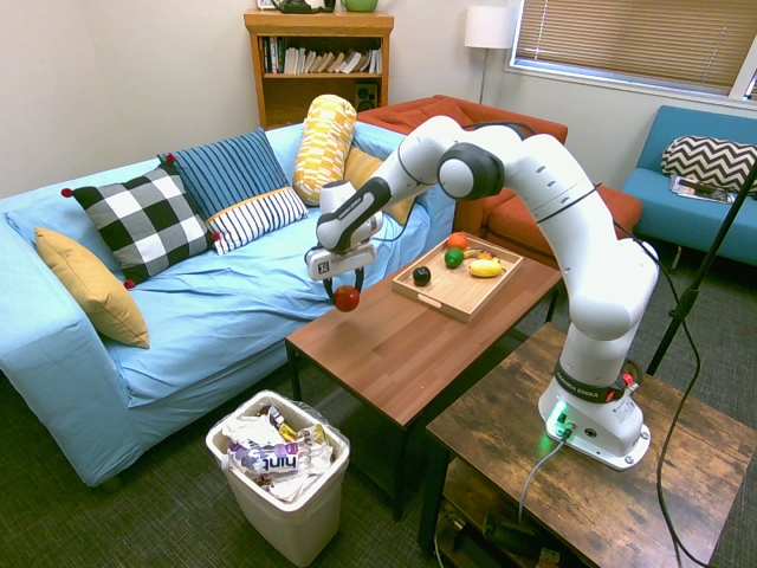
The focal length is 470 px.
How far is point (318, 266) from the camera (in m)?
1.267
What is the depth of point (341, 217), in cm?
106.3
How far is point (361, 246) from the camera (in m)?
1.292
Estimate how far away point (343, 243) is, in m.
1.096
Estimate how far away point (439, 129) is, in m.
0.886
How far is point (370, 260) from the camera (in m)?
1.342
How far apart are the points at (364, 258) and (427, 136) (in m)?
0.492
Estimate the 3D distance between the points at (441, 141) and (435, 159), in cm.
3.8
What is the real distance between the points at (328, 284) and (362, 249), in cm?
13.8
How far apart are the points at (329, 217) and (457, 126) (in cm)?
36.1
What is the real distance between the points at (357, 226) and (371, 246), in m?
0.263
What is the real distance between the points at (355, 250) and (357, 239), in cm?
17.0
